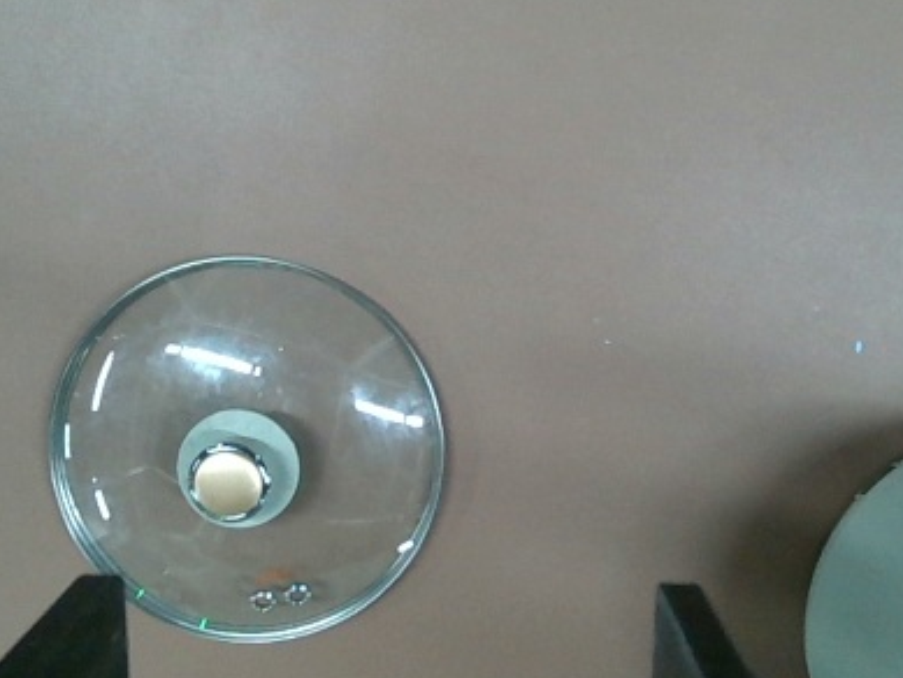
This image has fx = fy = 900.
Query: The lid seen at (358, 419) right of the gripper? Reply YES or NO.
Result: NO
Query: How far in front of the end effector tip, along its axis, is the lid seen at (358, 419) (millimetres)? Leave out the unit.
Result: 385
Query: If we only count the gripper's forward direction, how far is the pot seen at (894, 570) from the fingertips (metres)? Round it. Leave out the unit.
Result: 0.31
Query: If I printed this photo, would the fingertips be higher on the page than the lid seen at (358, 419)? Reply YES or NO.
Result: NO
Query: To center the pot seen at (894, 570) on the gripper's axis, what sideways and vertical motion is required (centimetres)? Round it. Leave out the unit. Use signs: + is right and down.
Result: (25, 11)
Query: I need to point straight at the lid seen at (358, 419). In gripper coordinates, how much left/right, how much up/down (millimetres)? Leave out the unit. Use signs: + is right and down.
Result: (-45, 50)
